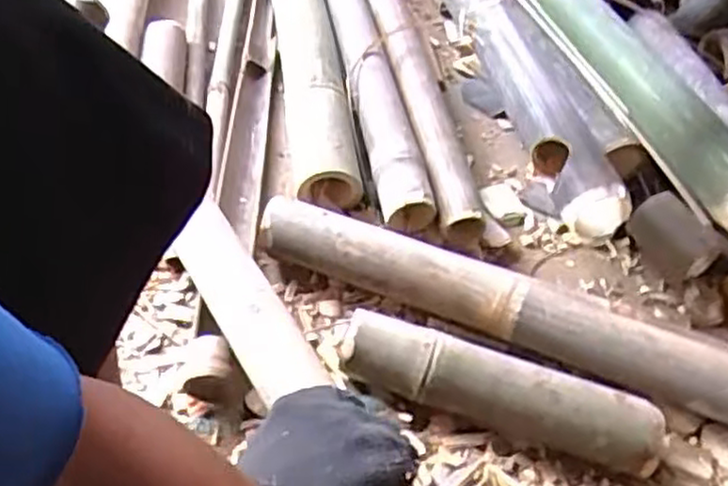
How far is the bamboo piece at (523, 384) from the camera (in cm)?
61.0
